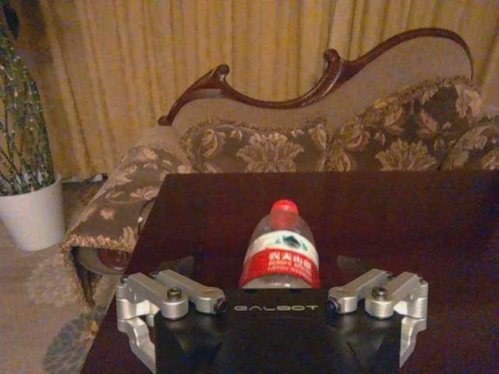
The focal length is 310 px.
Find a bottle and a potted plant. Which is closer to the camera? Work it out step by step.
Bottle: pixel (281, 260), depth ≈ 23.7 cm
Potted plant: pixel (32, 216), depth ≈ 152.4 cm
Comparison: 23.7 < 152.4
Closer to the camera: bottle
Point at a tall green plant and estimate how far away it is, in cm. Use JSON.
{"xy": [26, 165], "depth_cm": 152.2}
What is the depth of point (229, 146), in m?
1.391
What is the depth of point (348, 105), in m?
1.599
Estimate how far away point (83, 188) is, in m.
2.237
